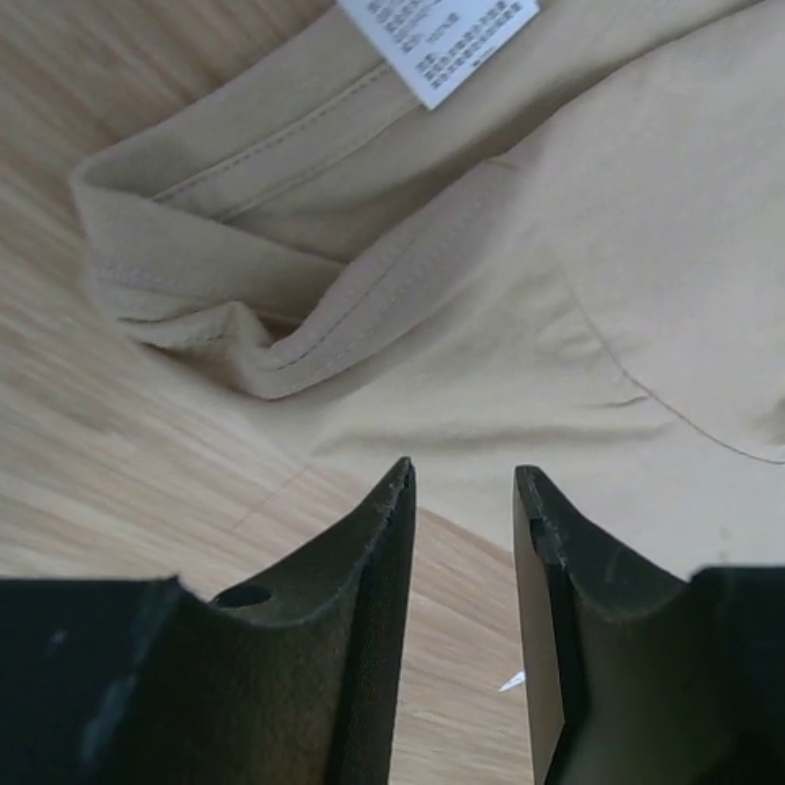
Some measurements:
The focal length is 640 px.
**Question:** Point to the white care label. Not visible? Then just say "not visible".
**Answer:** (440,33)

